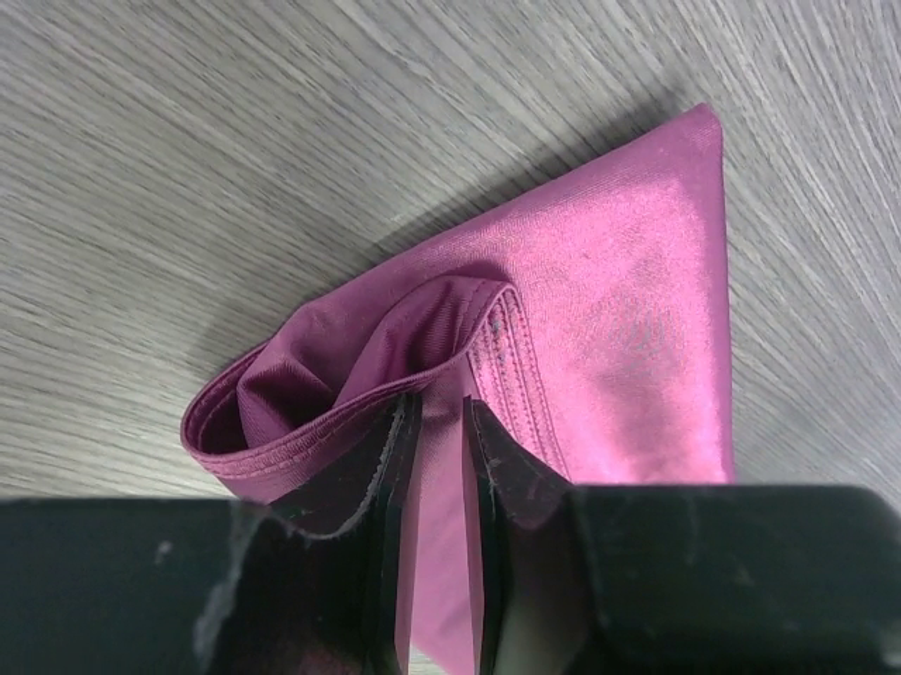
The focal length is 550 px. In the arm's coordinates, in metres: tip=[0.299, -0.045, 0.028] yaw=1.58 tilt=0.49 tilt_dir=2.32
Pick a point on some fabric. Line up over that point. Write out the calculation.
Fabric: at (570, 308)
Where the gripper would land: (430, 393)
Gap right in the picture ~ 0.047 m
Gap up in the picture ~ 0.016 m
Picture right, in the arm's axes = (cos(yaw), sin(yaw)) = (cos(1.58), sin(1.58)) = (-0.009, 1.000)
Picture up, in the arm's axes = (-sin(yaw), cos(yaw)) = (-1.000, -0.009)
Move = gap right * picture right + gap up * picture up = 0.047 * (-0.009, 1.000) + 0.016 * (-1.000, -0.009) = (-0.016, 0.047) m
New position = tip + move = (0.299, -0.045) + (-0.016, 0.047) = (0.283, 0.002) m
Length of the move = sqrt((-0.016)**2 + 0.047**2) = 0.050 m
Lined up to begin with (within 0.02 m)? 0.050 >= 0.02, so no
